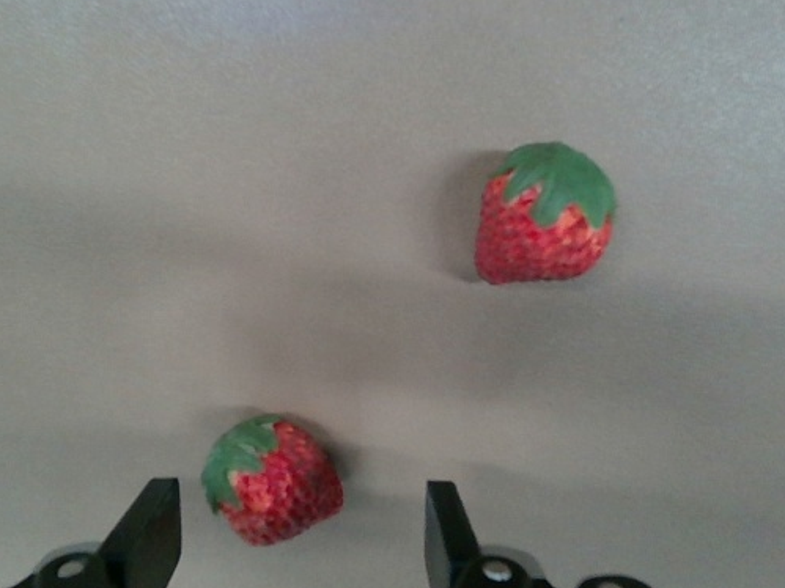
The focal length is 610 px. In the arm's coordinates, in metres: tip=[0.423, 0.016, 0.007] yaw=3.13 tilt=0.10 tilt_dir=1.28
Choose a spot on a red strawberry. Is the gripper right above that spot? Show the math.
Red strawberry: at (271, 480)
Going straight down, the gripper lands at: (306, 508)
Offset right in the image ≈ -0.008 m
Offset up in the image ≈ 0.011 m
Image right, in the arm's axes = (cos(yaw), sin(yaw)) = (cos(3.13), sin(3.13)) = (-1.000, 0.012)
Image up, in the arm's axes = (-sin(yaw), cos(yaw)) = (-0.012, -1.000)
Move = offset right × image right + offset up × image up = -0.008 × (-1.000, 0.012) + 0.011 × (-0.012, -1.000) = (0.008, -0.011) m
Goal = tip + move = (0.423, 0.016) + (0.008, -0.011) = (0.431, 0.005) m
Length of the move = √(0.008² + (-0.011)²) = 0.014 m
Lined up (within 0.02 m)? 0.014 < 0.02, so yes
